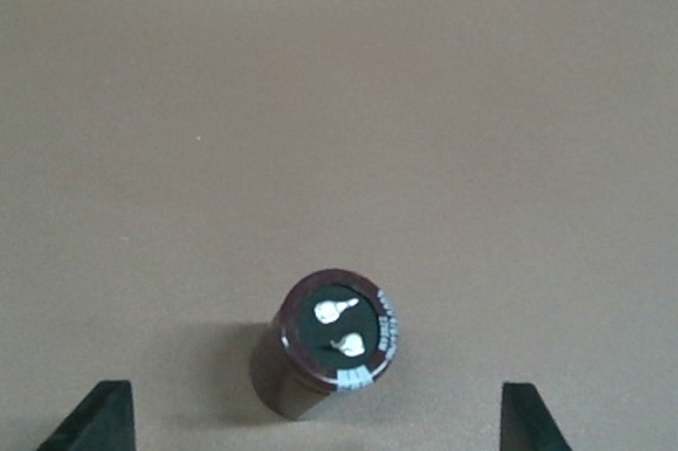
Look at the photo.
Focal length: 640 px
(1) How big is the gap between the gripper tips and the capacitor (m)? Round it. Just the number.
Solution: 0.03
